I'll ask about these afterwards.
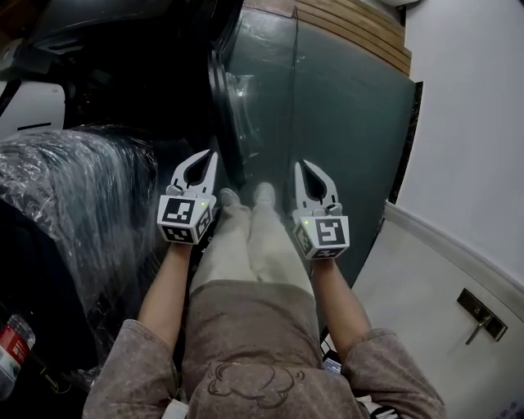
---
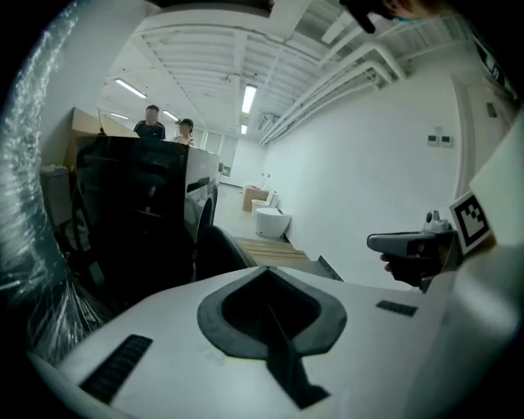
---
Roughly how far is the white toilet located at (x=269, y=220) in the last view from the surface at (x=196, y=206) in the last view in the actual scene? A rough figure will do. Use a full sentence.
The distance of the white toilet located at (x=269, y=220) in the last view from the surface at (x=196, y=206) in the last view is about 1.7 metres.
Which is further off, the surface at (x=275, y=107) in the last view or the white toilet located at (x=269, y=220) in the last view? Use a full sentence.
Depth comparison of the surface at (x=275, y=107) in the last view and the white toilet located at (x=269, y=220) in the last view: the farther is the surface at (x=275, y=107) in the last view.
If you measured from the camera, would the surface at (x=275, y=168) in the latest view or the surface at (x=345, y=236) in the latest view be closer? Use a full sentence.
The surface at (x=275, y=168) in the latest view and the surface at (x=345, y=236) in the latest view differ in depth, and the closer of them is the surface at (x=345, y=236) in the latest view.
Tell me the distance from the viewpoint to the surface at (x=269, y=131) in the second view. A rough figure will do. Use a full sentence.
The surface at (x=269, y=131) in the second view sits 3.7 metres from the camera.
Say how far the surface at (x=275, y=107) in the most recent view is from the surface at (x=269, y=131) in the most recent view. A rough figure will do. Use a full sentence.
The surface at (x=275, y=107) in the most recent view and the surface at (x=269, y=131) in the most recent view are 1.2 metres apart.
